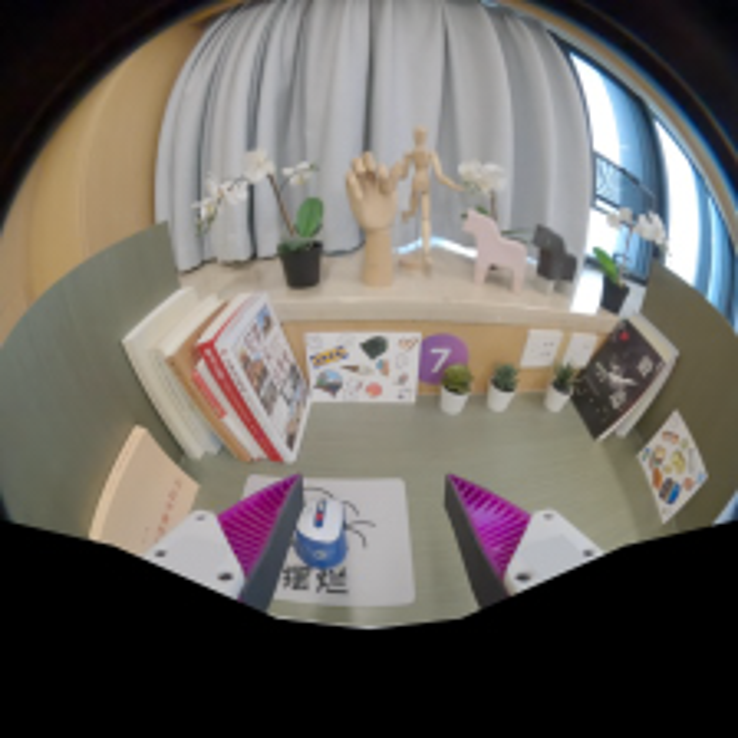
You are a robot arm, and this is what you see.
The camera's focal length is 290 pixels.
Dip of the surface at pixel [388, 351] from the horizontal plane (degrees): 81
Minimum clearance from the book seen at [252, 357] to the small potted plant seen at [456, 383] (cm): 25.2
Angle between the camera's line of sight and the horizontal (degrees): 37
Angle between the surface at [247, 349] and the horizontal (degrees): 77
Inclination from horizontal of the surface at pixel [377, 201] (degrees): 83
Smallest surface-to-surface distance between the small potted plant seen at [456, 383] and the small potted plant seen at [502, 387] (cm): 4.1
